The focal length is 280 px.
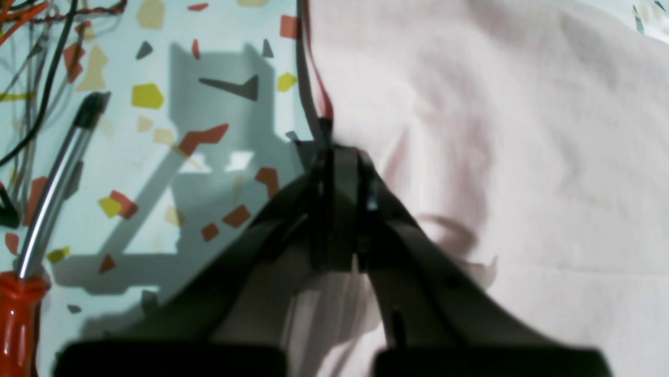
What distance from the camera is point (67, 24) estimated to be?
0.111 metres

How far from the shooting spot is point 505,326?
0.054 metres

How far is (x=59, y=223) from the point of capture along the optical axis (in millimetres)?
113

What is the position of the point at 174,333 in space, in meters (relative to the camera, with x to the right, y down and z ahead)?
(-0.030, 0.025, 0.050)

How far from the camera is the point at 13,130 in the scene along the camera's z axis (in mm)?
110

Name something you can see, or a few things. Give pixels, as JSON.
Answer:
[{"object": "orange-handled screwdriver", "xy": [21, 314]}]

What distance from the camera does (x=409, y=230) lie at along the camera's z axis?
78 millimetres

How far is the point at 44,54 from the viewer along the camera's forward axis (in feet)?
0.363

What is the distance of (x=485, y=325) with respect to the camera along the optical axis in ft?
0.176

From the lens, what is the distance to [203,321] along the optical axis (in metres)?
0.052
